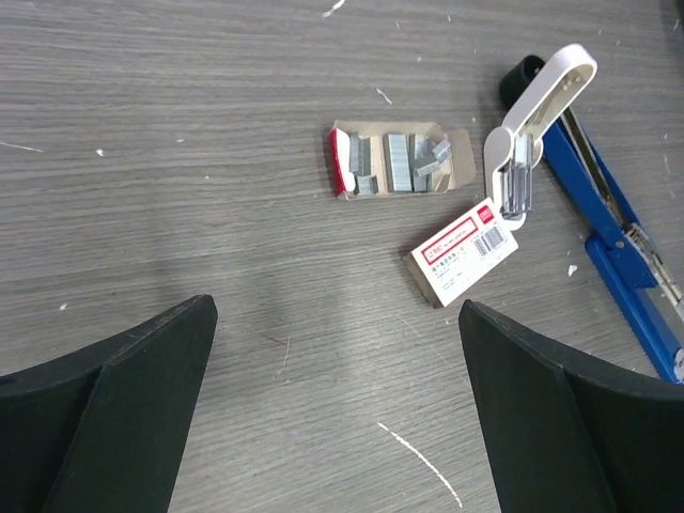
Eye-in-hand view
* **the surface at 611,317 distance to camera:** 31.6 centimetres
* **the surface at 252,207 → the surface at 243,239 length:** 1.8 centimetres
* **the surface at 547,58 / the surface at 611,317 distance:** 20.3 centimetres
* **the surface at 172,36 z distance from camera:** 21.3 centimetres
* **the surface at 547,58 range from camera:** 31.5 centimetres
* **camera depth of the surface at 243,239:** 21.7 centimetres
* **Euclidean distance the surface at 419,21 to the surface at 172,36:** 15.5 centimetres
